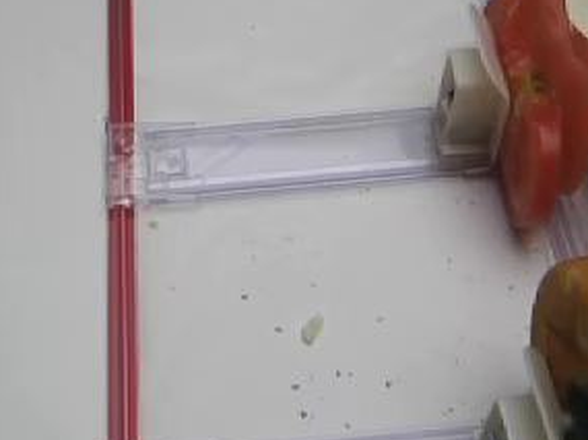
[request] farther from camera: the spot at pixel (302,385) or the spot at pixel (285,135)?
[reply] spot at pixel (285,135)
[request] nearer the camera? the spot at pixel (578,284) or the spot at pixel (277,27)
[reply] spot at pixel (578,284)
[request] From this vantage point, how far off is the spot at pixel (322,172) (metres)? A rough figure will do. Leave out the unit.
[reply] 0.40
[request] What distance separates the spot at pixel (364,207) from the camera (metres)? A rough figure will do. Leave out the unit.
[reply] 0.39
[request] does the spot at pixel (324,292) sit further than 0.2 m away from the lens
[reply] Yes.
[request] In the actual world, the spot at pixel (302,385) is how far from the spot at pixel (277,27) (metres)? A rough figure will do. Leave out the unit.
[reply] 0.17
